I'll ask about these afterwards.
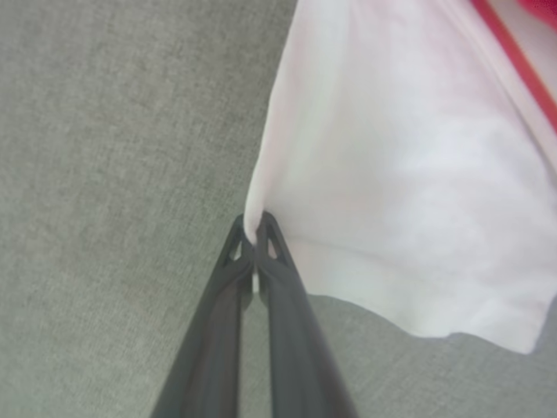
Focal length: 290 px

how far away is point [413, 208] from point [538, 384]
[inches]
The distance from point [538, 384] to point [413, 208] is 4.3 inches.
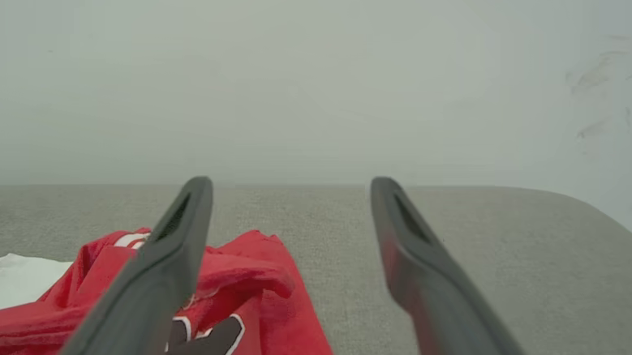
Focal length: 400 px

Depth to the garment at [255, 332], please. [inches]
From the look of it, the garment at [255, 332] is 9.4 inches from the camera.
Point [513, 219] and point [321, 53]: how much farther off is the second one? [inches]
Measured from the camera, point [321, 53] sits behind point [513, 219] by 6.5 inches.
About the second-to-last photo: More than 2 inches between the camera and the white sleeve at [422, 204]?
yes
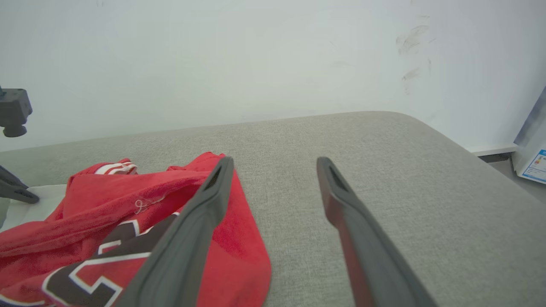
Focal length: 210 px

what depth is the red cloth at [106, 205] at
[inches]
In camera coordinates, the red cloth at [106, 205] has a depth of 5.8 inches.
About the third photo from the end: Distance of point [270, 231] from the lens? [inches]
Along the camera's viewing axis, point [270, 231] is 3.8 inches out.
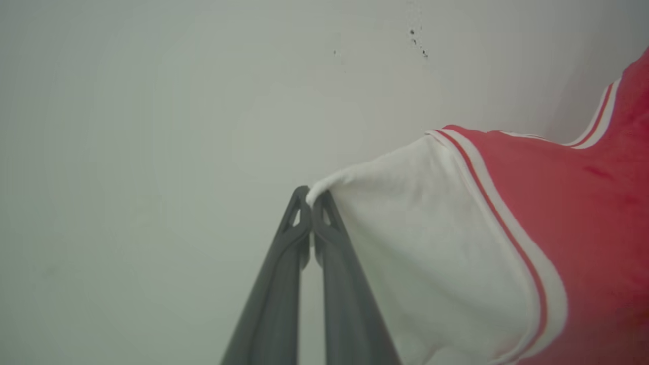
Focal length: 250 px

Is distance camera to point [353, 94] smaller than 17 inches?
yes
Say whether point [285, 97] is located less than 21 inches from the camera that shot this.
yes
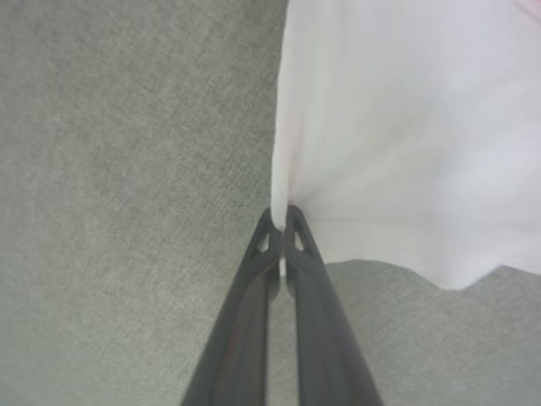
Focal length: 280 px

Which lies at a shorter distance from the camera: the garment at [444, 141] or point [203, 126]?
Measured from the camera, the closer of the garment at [444, 141] and point [203, 126] is the garment at [444, 141].
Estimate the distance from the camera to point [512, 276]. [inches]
In this image, the depth of point [512, 276] is roughly 4.3 inches.
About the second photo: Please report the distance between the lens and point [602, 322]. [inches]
The distance from the camera to point [602, 322] is 12.1 inches.
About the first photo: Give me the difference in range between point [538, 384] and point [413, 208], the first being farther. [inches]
Compared with point [413, 208], point [538, 384] is farther from the lens by 1.0 inches.
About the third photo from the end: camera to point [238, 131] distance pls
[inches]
The z-distance from the camera to point [238, 131] is 15.5 inches.
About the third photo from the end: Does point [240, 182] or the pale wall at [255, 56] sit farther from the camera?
Looking at point [240, 182] and the pale wall at [255, 56], the one further back is the pale wall at [255, 56].
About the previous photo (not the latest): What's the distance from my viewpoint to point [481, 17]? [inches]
From where the picture was taken, point [481, 17] is about 11.6 inches away.
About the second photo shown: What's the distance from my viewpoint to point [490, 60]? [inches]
Point [490, 60] sits 24.2 inches from the camera.
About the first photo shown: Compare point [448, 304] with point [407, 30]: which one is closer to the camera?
Between point [448, 304] and point [407, 30], the lens is nearest to point [407, 30].
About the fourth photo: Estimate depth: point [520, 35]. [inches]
Point [520, 35] is at a depth of 11.1 inches.
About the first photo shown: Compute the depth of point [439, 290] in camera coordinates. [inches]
Looking through the camera, point [439, 290] is about 4.4 inches away.
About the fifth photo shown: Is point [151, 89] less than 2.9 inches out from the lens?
no
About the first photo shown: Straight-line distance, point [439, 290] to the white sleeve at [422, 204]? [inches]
The segment joining point [439, 290] and the white sleeve at [422, 204] has a length of 1.4 inches.
